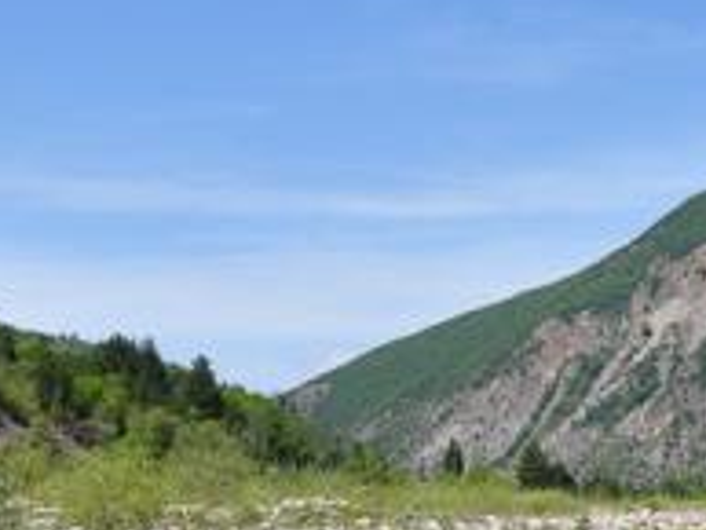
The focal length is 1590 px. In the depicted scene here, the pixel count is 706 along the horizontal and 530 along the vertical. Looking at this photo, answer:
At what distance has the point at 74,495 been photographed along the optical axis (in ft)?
129

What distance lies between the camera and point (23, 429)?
8113 centimetres

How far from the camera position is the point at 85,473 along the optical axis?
40.7m

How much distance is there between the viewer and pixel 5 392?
269 feet

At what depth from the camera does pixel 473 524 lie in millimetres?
46160
